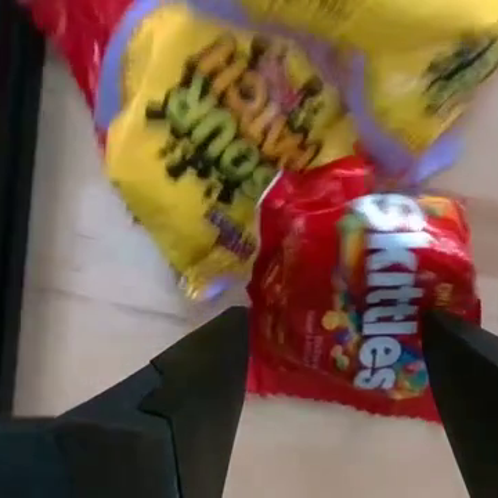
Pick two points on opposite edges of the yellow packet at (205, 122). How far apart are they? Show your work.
Physical span ~ 5.0 cm
Opposite edges: (131, 210), (277, 39)
Span in the image = sqrt((277 - 131)**2 + (210 - 39)**2) = 225 px
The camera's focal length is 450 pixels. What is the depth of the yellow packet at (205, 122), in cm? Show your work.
Depth = focal length * physical span / span in the image = 450 * 5.0 / 225 = 10.0 cm
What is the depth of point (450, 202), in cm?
10.3
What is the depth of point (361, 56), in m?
0.091
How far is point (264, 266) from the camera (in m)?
0.106
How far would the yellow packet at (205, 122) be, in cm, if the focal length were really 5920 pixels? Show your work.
Depth = focal length * physical span / span in the image = 5920 * 5.0 / 225 = 131.6 cm
